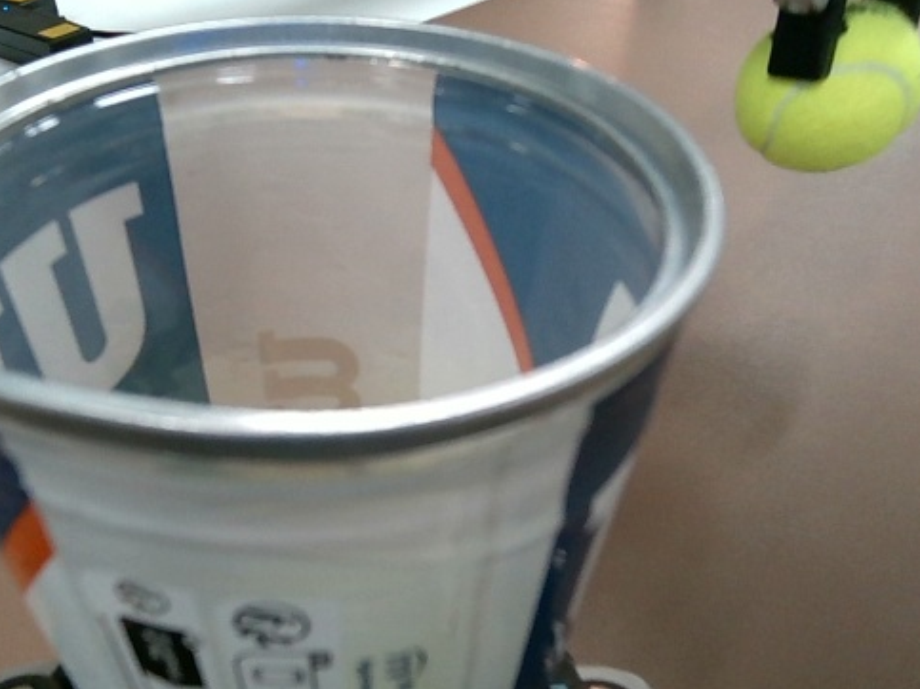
In the direction the gripper is pointing, how far off is the tennis ball @ (808, 126)?
A. 3 inches
B. 7 inches
C. 10 inches
D. 4 inches
-> B
which direction should the robot hand go, and how much, to face the tennis ball @ (808, 126) straight on
A. right 8 inches, then up 6 inches
B. left 8 inches, then up 6 inches
C. left 8 inches, then down 6 inches
D. right 8 inches, then down 6 inches
-> A
